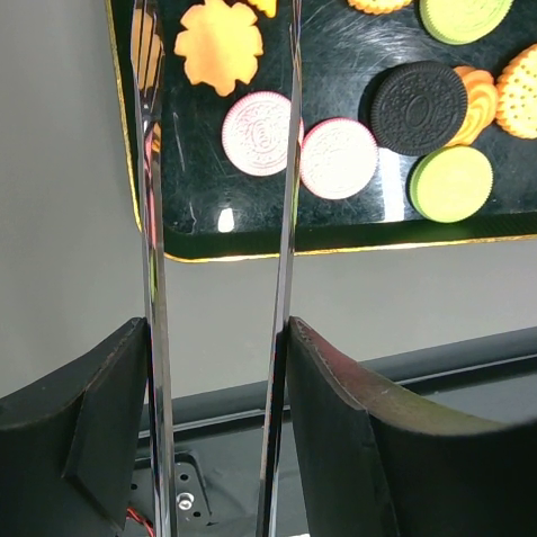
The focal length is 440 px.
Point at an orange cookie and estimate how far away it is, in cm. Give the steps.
Location: (534, 83)
Edge pixels: (531, 46), (531, 137)
Apparent size = 137 - 46 = 91 px
True size ≈ 4.6 cm
Distance = focal length · true size / apparent size = 440 · 4.6 / 91 = 22.2 cm
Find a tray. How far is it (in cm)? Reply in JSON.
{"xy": [350, 45], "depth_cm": 23.2}
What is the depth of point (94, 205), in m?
0.27
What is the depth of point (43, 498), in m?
0.06
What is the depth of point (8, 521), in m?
0.06
